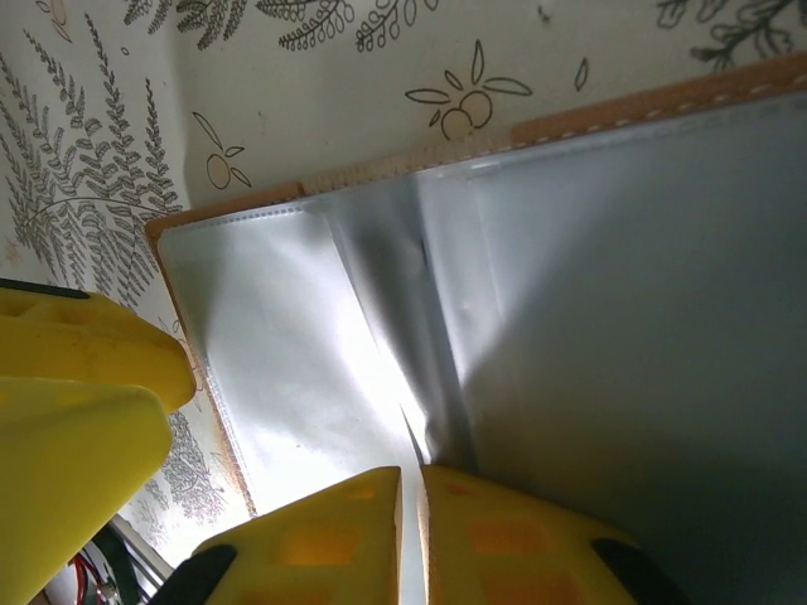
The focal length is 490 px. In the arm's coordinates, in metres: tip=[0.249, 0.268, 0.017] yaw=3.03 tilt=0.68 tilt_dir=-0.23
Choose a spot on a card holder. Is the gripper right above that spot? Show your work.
Card holder: pixel (605, 290)
Going straight down, the gripper lands at: (432, 472)
Offset right in the picture ≈ 0.028 m
Offset up in the picture ≈ 0.044 m
Picture right, in the arm's axes = (cos(yaw), sin(yaw)) = (cos(3.03), sin(3.03)) = (-0.994, 0.111)
Picture up, in the arm's axes = (-sin(yaw), cos(yaw)) = (-0.111, -0.994)
Move = offset right · picture right + offset up · picture up = 0.028 · (-0.994, 0.111) + 0.044 · (-0.111, -0.994) = (-0.033, -0.041) m
Target = tip + move = (0.249, 0.268) + (-0.033, -0.041) = (0.216, 0.227) m
Distance to move = √((-0.033)² + (-0.041)²) = 0.053 m
Lined up (within 0.02 m)? 0.053 ≥ 0.02, so no
